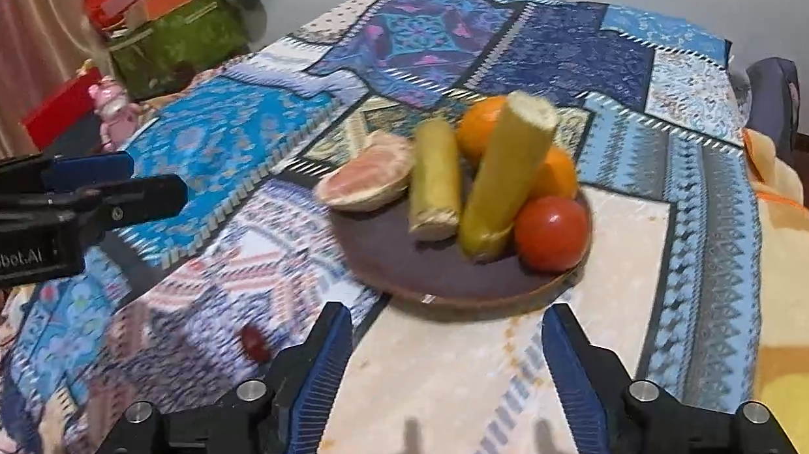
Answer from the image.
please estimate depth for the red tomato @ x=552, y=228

Roughly 23.2 centimetres.

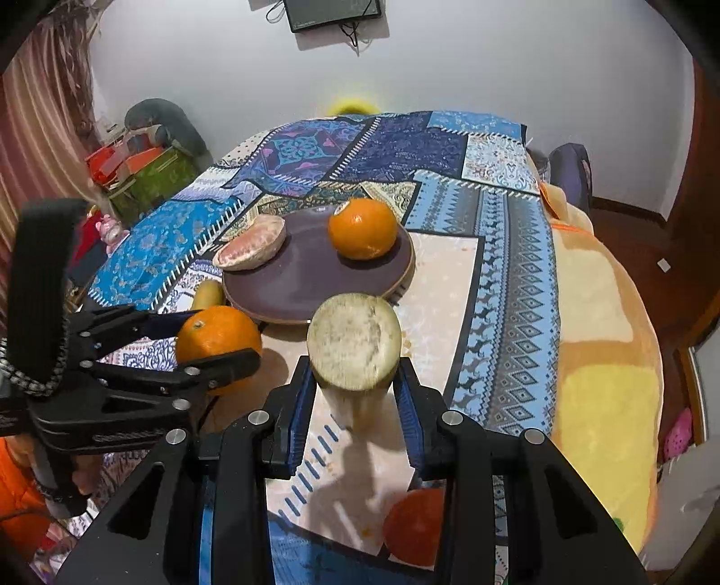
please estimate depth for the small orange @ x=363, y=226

Roughly 24.4 centimetres.

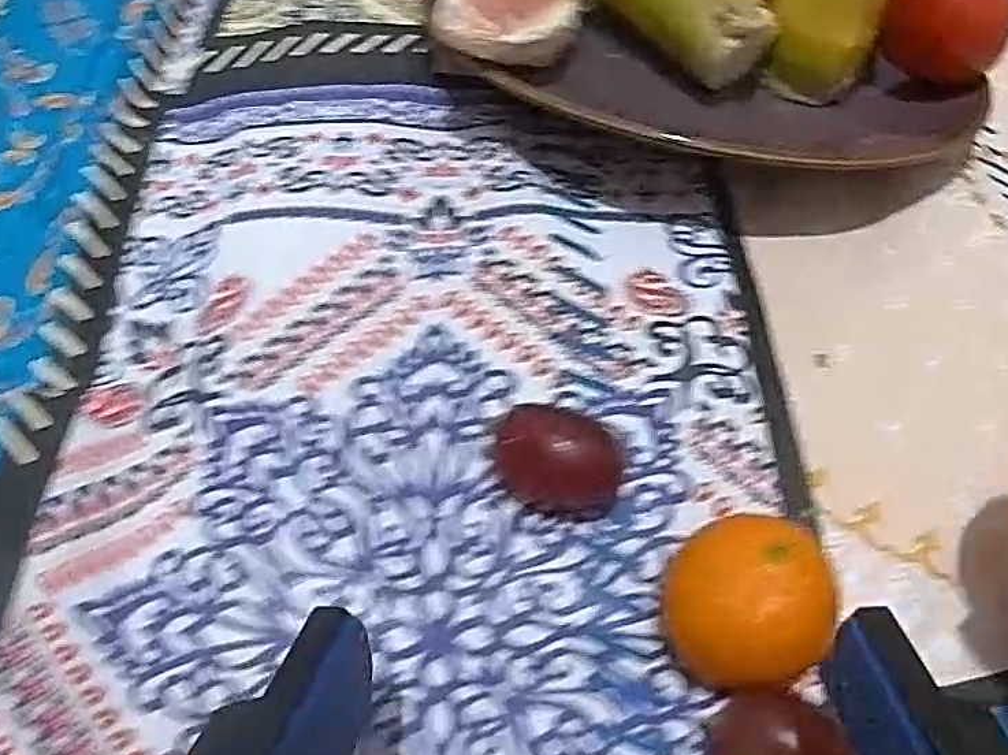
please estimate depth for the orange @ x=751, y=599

Roughly 14.3 centimetres.

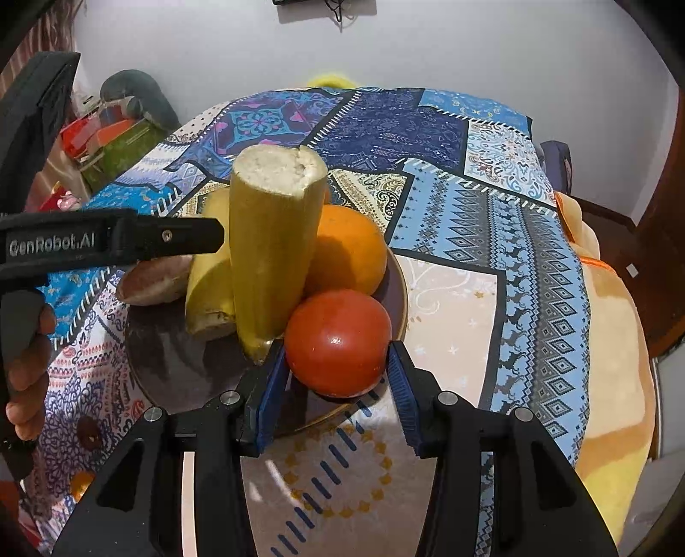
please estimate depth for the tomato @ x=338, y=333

Roughly 10.0 centimetres.

